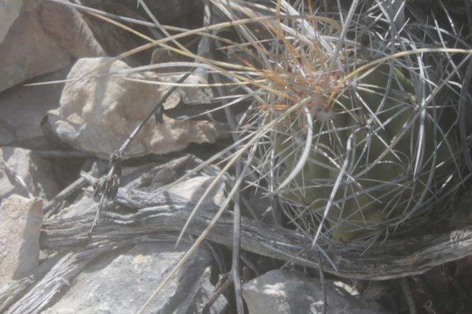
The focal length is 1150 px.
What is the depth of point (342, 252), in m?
0.484
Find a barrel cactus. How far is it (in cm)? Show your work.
Pixel: (357, 125)
Edge pixels: (335, 238), (380, 9)
Span in pixels = sqrt((380 - 335)**2 + (238 - 9)**2) = 233 px
Actual span ~ 9.4 cm
Depth = focal length * actual span / span in pixels = 1150 * 9.4 / 233 = 46.4 cm
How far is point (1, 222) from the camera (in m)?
0.561
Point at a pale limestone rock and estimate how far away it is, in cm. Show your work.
Pixel: (121, 110)
Edge pixels: (60, 100), (223, 132)
Span in pixels = sqrt((223 - 60)**2 + (132 - 100)**2) = 166 px
Actual span ~ 8.5 cm
Depth = focal length * actual span / span in pixels = 1150 * 8.5 / 166 = 58.9 cm
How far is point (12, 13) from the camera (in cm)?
63.2
